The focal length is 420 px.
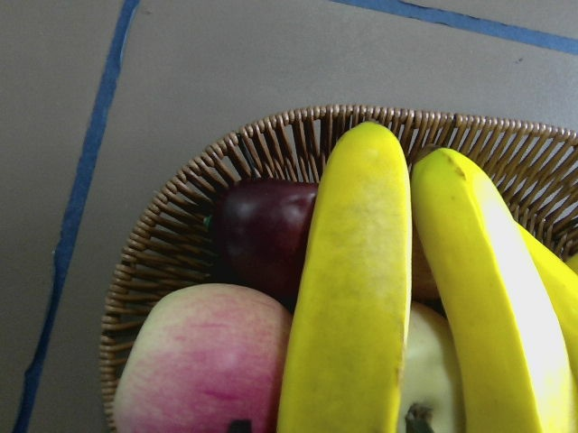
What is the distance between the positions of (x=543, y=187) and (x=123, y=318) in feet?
0.76

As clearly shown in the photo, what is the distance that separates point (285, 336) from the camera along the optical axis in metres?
0.16

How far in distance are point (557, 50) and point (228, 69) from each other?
20.8 cm

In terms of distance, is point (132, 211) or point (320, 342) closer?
point (320, 342)

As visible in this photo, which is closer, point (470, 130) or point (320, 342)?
point (320, 342)

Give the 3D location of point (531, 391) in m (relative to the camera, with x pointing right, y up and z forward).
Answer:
(0.077, -0.057, 0.133)

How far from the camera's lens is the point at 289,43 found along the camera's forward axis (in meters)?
0.26

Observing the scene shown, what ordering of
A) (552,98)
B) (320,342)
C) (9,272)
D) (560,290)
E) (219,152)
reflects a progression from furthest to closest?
(552,98), (9,272), (219,152), (560,290), (320,342)

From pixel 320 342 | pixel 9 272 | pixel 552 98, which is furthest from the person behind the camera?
pixel 552 98

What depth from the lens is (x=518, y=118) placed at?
10.16 inches

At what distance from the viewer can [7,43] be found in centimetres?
24.8

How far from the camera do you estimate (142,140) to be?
246 mm

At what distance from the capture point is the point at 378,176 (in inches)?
6.16

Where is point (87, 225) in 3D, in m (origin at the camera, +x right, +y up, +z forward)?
(-0.116, -0.006, 0.240)

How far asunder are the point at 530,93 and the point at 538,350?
0.19 m

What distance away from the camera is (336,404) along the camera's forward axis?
0.425ft

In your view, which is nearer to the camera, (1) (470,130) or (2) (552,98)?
(1) (470,130)

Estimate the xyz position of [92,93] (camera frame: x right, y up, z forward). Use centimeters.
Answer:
(-11.7, 7.2, 24.7)

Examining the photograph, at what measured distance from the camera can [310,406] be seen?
0.13 meters

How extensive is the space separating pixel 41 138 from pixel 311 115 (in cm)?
16.1

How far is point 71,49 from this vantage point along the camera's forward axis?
0.25 meters

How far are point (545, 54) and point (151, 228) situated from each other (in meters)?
0.26

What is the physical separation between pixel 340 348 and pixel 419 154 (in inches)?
4.90
